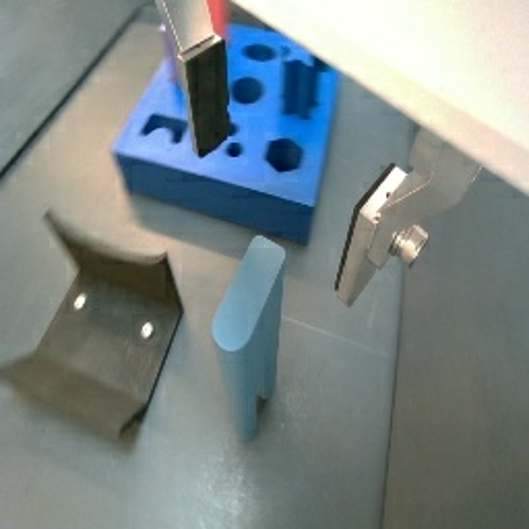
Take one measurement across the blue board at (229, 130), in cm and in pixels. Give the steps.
True size ≈ 23.1 cm
Edge pixels: (205, 211), (261, 30)
Size in the image = √((261 - 205)² + (211 - 30)²) = 189 px
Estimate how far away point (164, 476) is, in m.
0.263
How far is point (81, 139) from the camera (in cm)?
43.9
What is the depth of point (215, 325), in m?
0.154
